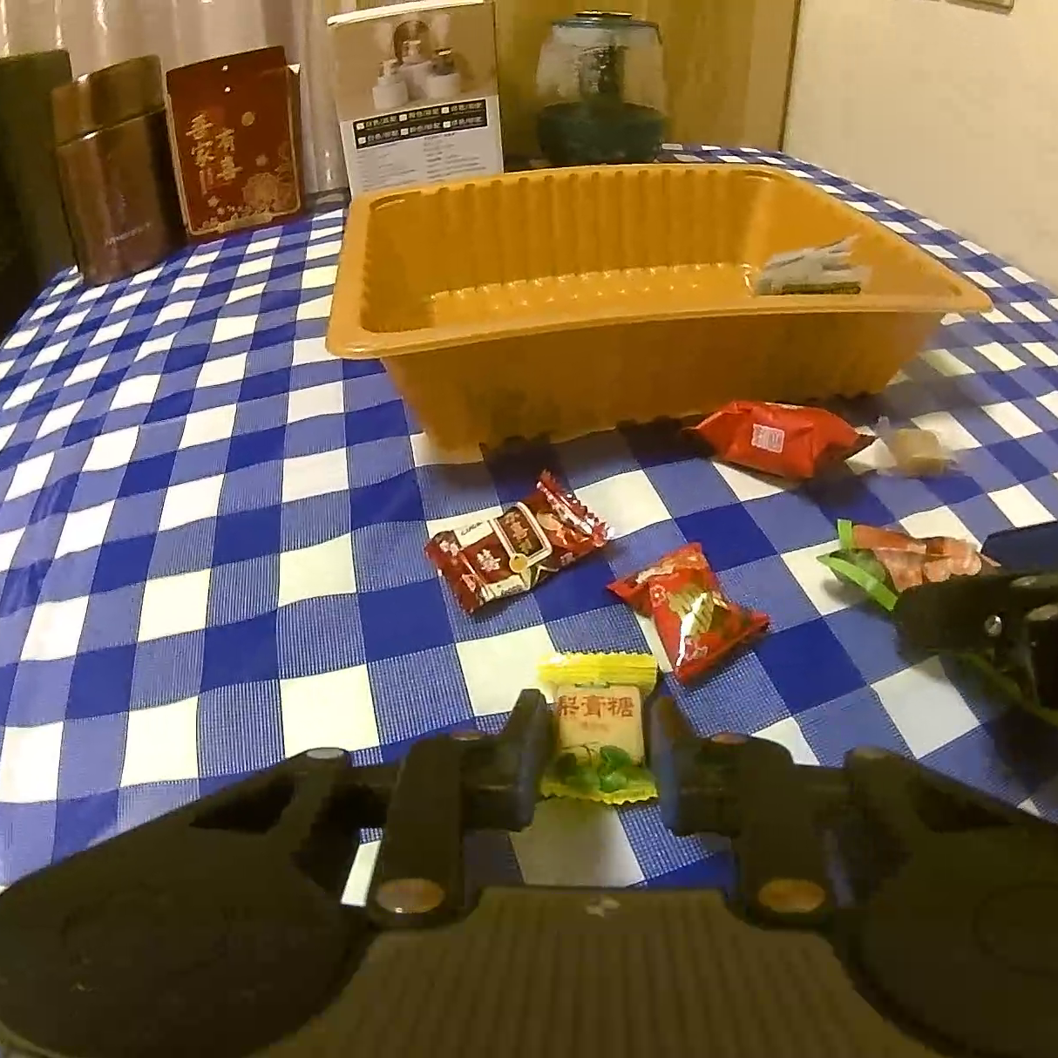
how long is the red candy at (794, 442)

About 0.06m.

Which has the lower depth value, the yellow candy packet or the white box?

The yellow candy packet.

Quick one: is the red candy at (794, 442) under 0.05m wide? Return a boolean.

True

